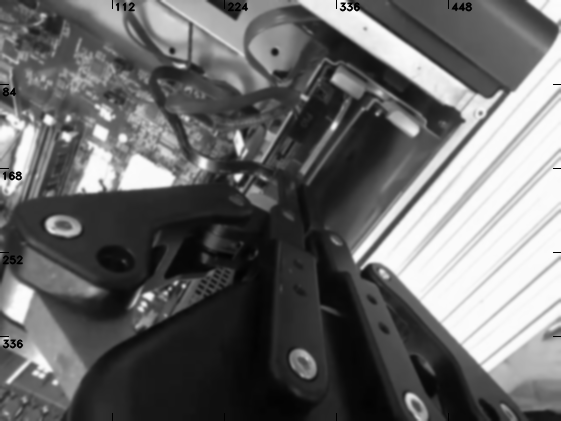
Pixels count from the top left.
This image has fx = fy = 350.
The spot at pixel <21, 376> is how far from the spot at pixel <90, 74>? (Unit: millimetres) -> 286 millimetres
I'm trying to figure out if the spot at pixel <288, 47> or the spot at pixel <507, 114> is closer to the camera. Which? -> the spot at pixel <288, 47>
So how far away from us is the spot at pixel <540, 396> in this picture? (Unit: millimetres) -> 631 millimetres
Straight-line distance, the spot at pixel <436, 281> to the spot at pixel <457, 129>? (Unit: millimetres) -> 256 millimetres
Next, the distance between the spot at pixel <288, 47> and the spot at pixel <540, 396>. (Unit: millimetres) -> 772 millimetres
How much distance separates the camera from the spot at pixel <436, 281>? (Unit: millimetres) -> 366 millimetres
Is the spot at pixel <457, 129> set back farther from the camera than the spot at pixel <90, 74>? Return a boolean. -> false
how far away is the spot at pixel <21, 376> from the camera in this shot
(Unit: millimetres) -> 320 millimetres
